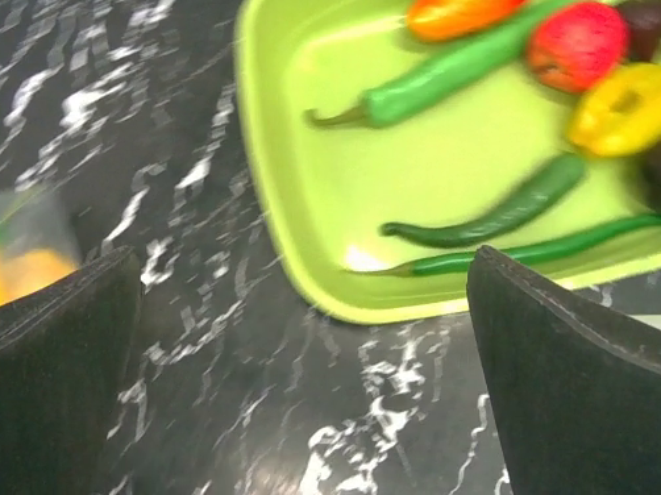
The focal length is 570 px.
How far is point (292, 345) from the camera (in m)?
0.44
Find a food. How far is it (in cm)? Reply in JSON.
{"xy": [474, 0], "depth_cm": 44.4}
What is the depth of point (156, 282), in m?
0.46
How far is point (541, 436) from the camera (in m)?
0.10
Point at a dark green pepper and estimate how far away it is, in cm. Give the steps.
Location: (458, 66)
Edge pixels: (454, 43), (473, 82)
Apparent size = sqrt((473 - 454)^2 + (82 - 43)^2) = 43 px
Actual size: about 3.5 cm
Depth = focal length * actual size / apparent size = 570 * 3.5 / 43 = 46.4 cm
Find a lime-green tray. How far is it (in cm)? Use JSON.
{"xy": [423, 171], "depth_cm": 46.4}
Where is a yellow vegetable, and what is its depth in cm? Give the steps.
Location: (628, 109)
Edge pixels: (603, 80), (650, 144)
Apparent size = sqrt((650 - 603)^2 + (144 - 80)^2) = 79 px
Actual size: about 5.7 cm
Depth = focal length * actual size / apparent size = 570 * 5.7 / 79 = 41.1 cm
